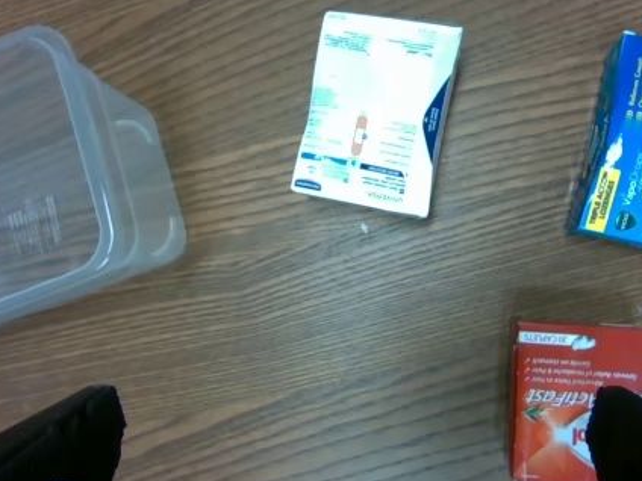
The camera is 31 cm above the table.
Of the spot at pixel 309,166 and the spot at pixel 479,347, the spot at pixel 479,347 is lower.
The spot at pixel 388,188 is 4 cm above the table.
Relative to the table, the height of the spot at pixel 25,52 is 9 cm.
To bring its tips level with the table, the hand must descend 22 cm.
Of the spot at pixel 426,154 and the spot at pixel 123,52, the spot at pixel 426,154 is higher.
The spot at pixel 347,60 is 4 cm above the table.
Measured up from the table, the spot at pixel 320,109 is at 4 cm.
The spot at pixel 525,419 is 3 cm above the table.
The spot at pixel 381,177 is 4 cm above the table.
